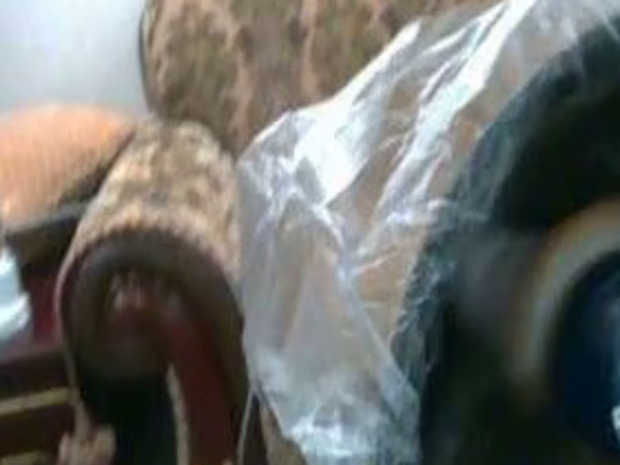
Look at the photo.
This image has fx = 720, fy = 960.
The camera's distance to the surface at [386, 142] comes out to 0.24 meters.
For the surface at [111, 255] versus the surface at [1, 240], closer to the camera is the surface at [111, 255].
From the camera's viewpoint, the closer of the surface at [441, 222] and the surface at [238, 3] is the surface at [441, 222].
The estimated depth of the surface at [273, 9] from the camera is 1.77 meters.
The z-distance from the camera to the surface at [215, 222] is 1.37 meters.
The segment joining the surface at [1, 240] and the surface at [238, 3] has a length of 0.68 meters.
The estimated distance from the surface at [386, 142] to the surface at [273, 9] is 1.58 meters.
